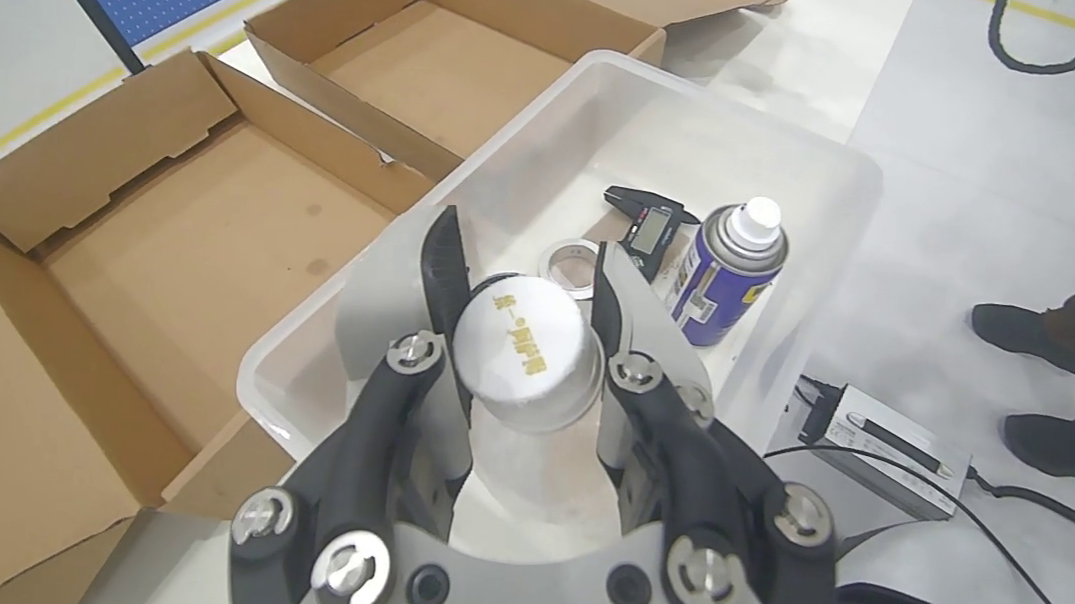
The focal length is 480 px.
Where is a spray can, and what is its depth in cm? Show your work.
Position in the image: (735, 256)
Edges: (693, 239), (759, 295)
Apparent span = √((759 - 693)² + (295 - 239)²) = 87 px
Actual span ≈ 4.3 cm
Distance = focal length · actual span / apparent span = 480 · 4.3 / 87 = 23.7 cm
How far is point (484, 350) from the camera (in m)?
0.113
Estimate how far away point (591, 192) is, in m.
0.382
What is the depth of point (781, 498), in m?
0.073
